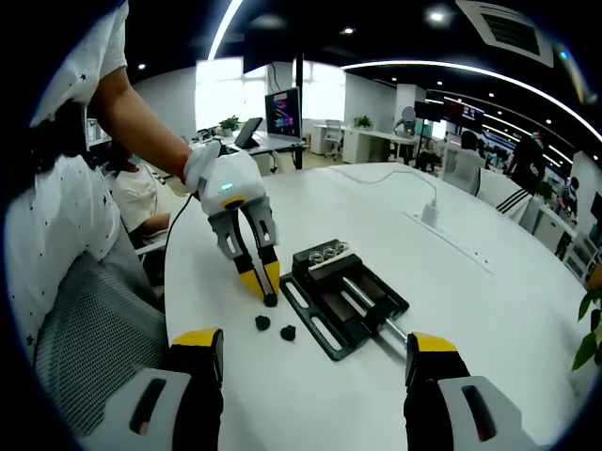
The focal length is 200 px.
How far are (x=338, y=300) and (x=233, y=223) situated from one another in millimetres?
166

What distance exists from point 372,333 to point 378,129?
256.27 inches

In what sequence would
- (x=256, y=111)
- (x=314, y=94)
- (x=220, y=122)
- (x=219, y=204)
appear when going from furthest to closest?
(x=314, y=94) → (x=256, y=111) → (x=220, y=122) → (x=219, y=204)

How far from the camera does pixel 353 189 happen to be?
2.054 ft

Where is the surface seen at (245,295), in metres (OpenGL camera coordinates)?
(-0.094, -0.082, -0.270)

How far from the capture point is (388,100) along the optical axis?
16.021ft

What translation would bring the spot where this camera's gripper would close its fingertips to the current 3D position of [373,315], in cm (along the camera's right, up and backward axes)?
(6.8, -2.4, -8.0)

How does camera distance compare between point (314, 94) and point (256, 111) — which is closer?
point (256, 111)

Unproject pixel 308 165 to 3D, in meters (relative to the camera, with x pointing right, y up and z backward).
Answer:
(-0.040, 1.370, -3.553)

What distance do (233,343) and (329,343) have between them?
0.117 m

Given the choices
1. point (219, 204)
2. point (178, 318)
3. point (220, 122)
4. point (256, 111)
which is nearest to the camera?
point (219, 204)

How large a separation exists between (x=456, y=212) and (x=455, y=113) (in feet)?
7.659

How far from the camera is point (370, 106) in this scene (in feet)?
15.585

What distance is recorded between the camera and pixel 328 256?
27.4cm

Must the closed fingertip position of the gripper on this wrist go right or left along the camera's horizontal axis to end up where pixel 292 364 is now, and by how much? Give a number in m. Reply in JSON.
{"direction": "left", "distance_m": 0.024}

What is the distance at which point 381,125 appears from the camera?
17.248 ft

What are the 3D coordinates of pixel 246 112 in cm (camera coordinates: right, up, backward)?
(-138.1, 277.1, -355.7)

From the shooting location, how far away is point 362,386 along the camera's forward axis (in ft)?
0.552

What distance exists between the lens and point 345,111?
14.810ft

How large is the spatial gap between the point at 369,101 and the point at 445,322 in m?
6.257

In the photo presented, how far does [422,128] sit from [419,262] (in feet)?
11.734

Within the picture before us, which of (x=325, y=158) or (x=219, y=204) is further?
(x=325, y=158)

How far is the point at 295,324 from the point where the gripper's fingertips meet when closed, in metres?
0.123

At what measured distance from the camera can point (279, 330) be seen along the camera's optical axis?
22.9 cm

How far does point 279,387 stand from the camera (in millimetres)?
167

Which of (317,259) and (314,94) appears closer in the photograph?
(317,259)

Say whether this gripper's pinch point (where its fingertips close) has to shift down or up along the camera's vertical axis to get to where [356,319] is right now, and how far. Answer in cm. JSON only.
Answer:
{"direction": "down", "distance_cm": 3.4}
